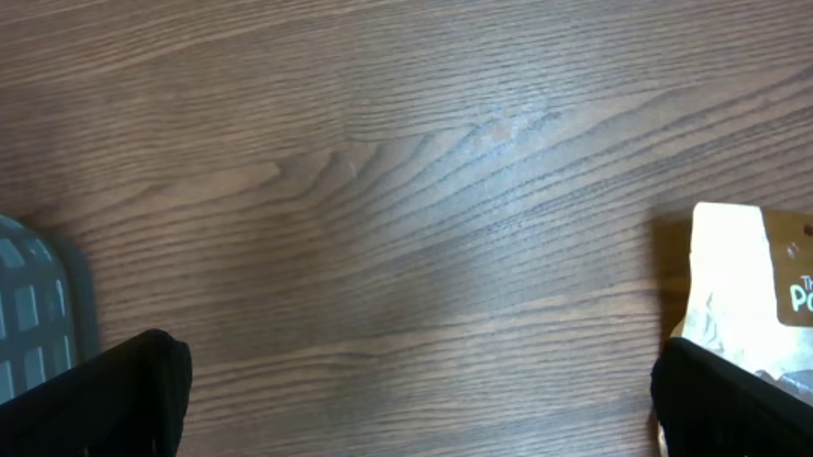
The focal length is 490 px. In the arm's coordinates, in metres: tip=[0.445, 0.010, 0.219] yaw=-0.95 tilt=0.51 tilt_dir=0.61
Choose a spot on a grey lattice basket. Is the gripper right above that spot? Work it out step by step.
Grey lattice basket: at (12, 310)
Going straight down, the gripper lands at: (412, 257)
Error right in the image ≈ -0.190 m
Error up in the image ≈ -0.020 m
Image right, in the arm's axes = (cos(yaw), sin(yaw)) = (cos(-0.95), sin(-0.95)) = (0.582, -0.813)
Image up, in the arm's axes = (-sin(yaw), cos(yaw)) = (0.813, 0.582)
Move = error right × image right + error up × image up = -0.190 × (0.582, -0.813) + (-0.020) × (0.813, 0.582) = (-0.127, 0.143) m
Target = tip + move = (0.445, 0.010) + (-0.127, 0.143) = (0.318, 0.153) m
Length of the move = √((-0.127)² + 0.143²) = 0.191 m
Lined up (within 0.02 m)? 0.191 ≥ 0.02, so no
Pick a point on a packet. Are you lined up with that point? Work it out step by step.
Packet: at (786, 315)
Going straight down, the gripper lands at: (412, 257)
Error right in the image ≈ 0.207 m
Error up in the image ≈ -0.025 m
Image right, in the arm's axes = (cos(yaw), sin(yaw)) = (cos(-0.95), sin(-0.95)) = (0.582, -0.813)
Image up, in the arm's axes = (-sin(yaw), cos(yaw)) = (0.813, 0.582)
Move = error right × image right + error up × image up = 0.207 × (0.582, -0.813) + (-0.025) × (0.813, 0.582) = (0.100, -0.183) m
Target = tip + move = (0.445, 0.010) + (0.100, -0.183) = (0.545, -0.173) m
Length of the move = √(0.100² + (-0.183)²) = 0.209 m
Lined up (within 0.02 m)? 0.209 ≥ 0.02, so no
